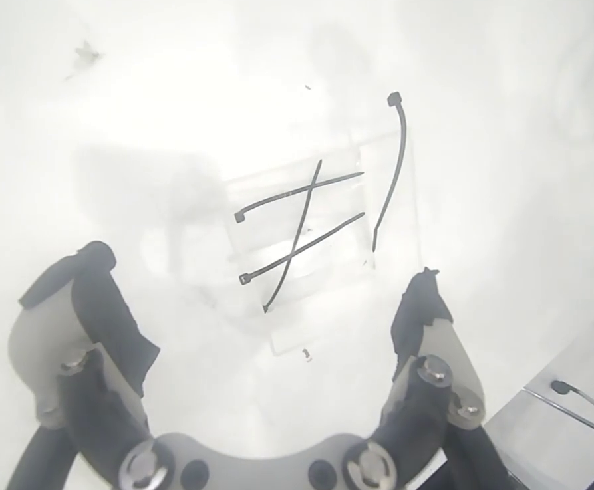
Of the spot at pixel (342, 107) and the spot at pixel (96, 340), the one farther from the camera is the spot at pixel (342, 107).
Measured from the camera, the spot at pixel (414, 447) is 6.7 cm away.
From the viewpoint of this photo, the spot at pixel (314, 371) is 21.8 cm away.
Looking at the spot at pixel (238, 322) and the spot at pixel (581, 25), what sits nearer the lens is the spot at pixel (238, 322).
The depth at the spot at pixel (402, 36) is 18.3 cm.
The spot at pixel (414, 447) and the spot at pixel (342, 107) are 16.8 cm apart.
